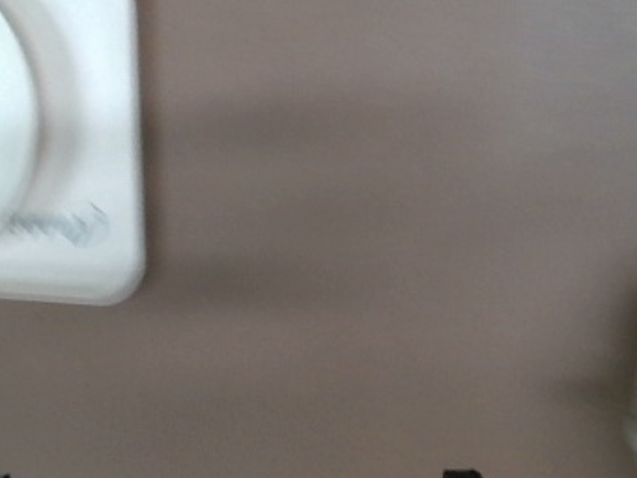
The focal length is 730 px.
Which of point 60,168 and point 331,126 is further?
point 60,168

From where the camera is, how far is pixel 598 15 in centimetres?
39.4

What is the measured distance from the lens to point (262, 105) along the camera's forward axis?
0.433 metres

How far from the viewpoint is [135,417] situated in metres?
0.496

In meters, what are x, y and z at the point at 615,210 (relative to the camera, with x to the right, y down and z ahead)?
(0.167, -0.017, 0.416)

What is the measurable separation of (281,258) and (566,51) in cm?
20.4

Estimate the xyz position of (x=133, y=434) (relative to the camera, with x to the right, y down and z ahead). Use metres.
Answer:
(-0.129, 0.136, 0.500)

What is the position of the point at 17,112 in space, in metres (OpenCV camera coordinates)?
(-0.194, -0.081, 0.453)

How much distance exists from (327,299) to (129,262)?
0.131 m

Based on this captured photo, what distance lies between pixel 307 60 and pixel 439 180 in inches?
4.12

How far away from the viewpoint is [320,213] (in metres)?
0.443

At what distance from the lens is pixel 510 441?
1.502 feet

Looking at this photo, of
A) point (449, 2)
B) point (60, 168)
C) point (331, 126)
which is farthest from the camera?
point (60, 168)

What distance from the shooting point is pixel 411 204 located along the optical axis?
43.4cm

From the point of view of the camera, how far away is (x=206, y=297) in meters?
0.468

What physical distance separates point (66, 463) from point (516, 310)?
331mm

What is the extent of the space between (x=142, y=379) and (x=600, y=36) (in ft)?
1.160

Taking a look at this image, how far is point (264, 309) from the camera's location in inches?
18.24

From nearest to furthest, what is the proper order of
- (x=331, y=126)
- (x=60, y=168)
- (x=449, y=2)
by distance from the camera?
(x=449, y=2) < (x=331, y=126) < (x=60, y=168)

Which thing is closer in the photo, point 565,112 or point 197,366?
point 565,112

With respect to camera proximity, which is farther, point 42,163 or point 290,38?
point 42,163

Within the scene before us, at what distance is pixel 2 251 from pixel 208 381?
0.541 feet

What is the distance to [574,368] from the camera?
1.447 feet
